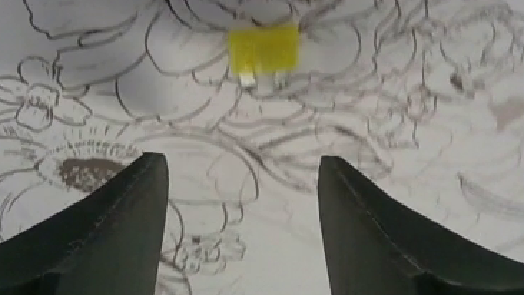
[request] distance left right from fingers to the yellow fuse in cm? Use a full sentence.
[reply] The lateral move that lines the hand up with the yellow fuse is 1.0 cm right.
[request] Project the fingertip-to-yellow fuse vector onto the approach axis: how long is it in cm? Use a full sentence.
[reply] The approach depth from the fingertips to the yellow fuse is about 2.7 cm.
